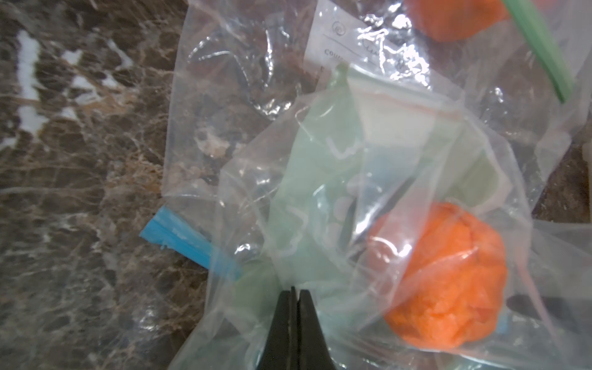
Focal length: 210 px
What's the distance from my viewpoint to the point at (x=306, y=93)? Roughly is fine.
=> 12 centimeters.
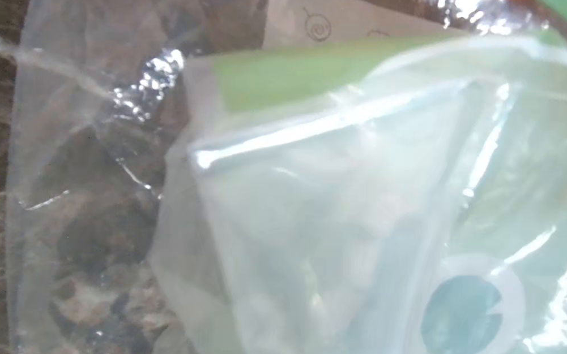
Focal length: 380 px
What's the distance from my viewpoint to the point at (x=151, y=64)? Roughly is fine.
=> 13 centimeters.
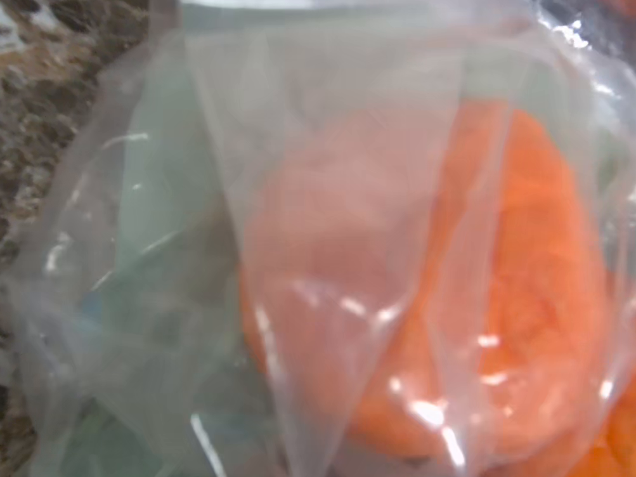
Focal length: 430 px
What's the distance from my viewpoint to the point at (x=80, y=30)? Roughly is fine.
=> 10 centimeters.
